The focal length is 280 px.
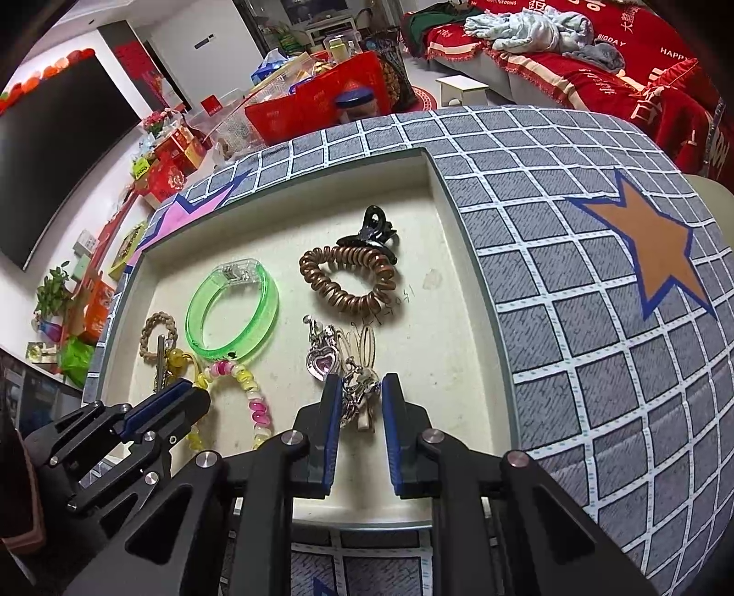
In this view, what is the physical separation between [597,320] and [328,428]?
0.496 ft

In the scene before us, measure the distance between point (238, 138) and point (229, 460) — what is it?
79.0 cm

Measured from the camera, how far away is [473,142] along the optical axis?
0.217 m

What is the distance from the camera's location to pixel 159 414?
0.118 meters

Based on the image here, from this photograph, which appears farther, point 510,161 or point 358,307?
point 510,161

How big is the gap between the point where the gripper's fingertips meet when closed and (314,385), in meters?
0.029

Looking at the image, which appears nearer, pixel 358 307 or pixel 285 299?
pixel 358 307

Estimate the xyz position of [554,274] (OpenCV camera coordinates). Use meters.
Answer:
(0.117, -0.023, 0.138)

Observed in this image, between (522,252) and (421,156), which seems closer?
(522,252)

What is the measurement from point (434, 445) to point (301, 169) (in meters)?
0.284

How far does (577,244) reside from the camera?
0.141m

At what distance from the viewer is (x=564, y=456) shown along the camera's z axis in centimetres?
9.5

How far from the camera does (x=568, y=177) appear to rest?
167mm

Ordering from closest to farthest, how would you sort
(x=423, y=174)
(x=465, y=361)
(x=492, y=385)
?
1. (x=492, y=385)
2. (x=465, y=361)
3. (x=423, y=174)

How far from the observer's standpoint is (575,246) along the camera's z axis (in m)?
0.141

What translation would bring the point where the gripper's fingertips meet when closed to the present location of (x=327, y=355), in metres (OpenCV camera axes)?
(-0.017, -0.015, 0.015)

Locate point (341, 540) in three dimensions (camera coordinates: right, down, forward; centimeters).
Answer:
(-0.9, 11.2, 10.5)

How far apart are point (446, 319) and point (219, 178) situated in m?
0.350

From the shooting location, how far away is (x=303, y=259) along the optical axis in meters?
0.163

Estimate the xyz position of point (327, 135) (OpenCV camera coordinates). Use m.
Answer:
(-0.037, -0.206, 0.280)

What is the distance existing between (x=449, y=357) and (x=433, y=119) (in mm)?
263

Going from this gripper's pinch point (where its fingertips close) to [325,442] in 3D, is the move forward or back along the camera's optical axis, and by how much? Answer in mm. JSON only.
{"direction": "back", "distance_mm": 51}

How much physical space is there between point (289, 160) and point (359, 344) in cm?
25.1

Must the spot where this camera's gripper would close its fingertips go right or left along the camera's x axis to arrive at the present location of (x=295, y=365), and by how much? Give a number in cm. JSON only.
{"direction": "left", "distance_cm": 3.7}

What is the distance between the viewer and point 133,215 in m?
1.472

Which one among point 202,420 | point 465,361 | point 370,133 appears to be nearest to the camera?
point 465,361

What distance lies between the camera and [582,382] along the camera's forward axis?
107mm
